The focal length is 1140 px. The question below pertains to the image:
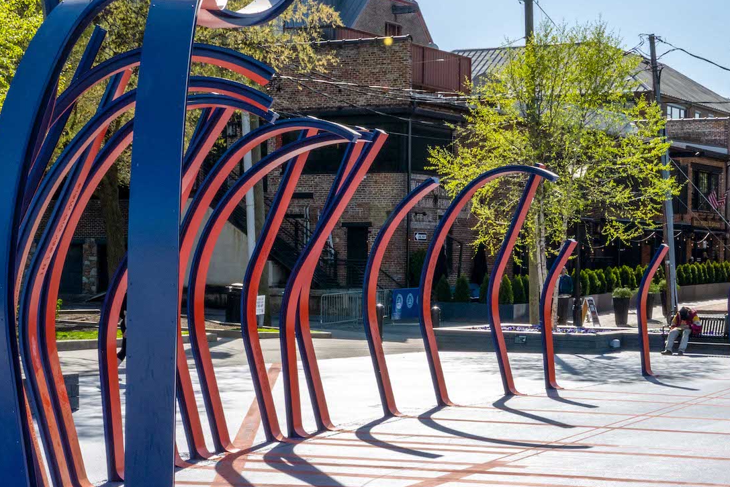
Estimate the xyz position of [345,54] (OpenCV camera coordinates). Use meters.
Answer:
(-0.62, -5.97, 36.05)

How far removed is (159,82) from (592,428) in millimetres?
7966

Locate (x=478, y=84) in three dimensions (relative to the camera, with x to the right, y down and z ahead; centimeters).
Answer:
(492, -691, 4988)

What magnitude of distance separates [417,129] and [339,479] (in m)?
27.1

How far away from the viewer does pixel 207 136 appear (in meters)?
9.17

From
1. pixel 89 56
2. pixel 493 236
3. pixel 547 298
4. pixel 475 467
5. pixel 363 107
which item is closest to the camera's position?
pixel 89 56

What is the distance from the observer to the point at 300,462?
33.3 feet

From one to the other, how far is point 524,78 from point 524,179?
12.1 feet

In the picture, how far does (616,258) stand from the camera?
46.0 metres

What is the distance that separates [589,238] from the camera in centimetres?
4244

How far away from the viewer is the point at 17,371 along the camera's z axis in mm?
5833

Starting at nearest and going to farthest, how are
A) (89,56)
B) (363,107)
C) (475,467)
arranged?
(89,56), (475,467), (363,107)

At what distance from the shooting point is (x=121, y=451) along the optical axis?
31.2 feet

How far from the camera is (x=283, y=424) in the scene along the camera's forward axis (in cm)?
1266

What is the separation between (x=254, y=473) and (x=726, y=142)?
2124 inches

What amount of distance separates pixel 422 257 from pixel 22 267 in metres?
27.7

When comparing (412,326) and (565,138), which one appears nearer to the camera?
(565,138)

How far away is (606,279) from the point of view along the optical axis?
38862 millimetres

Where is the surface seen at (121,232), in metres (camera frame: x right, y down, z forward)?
(-5.80, -0.26, 26.99)

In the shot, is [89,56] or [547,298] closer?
[89,56]

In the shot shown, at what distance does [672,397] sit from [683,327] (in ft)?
23.5

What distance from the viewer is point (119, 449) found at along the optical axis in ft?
31.1
